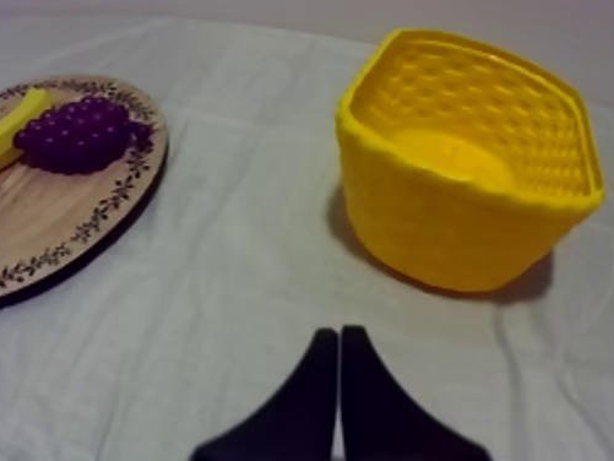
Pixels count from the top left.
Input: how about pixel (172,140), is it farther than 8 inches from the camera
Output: yes
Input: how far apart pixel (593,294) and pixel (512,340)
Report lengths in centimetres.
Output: around 9.8 centimetres
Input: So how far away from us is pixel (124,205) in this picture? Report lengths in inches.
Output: around 13.2 inches
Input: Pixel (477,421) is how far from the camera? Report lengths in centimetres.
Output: around 25.6 centimetres
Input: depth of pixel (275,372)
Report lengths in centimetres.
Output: around 27.2 centimetres
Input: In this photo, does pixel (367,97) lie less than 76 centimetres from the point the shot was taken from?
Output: yes
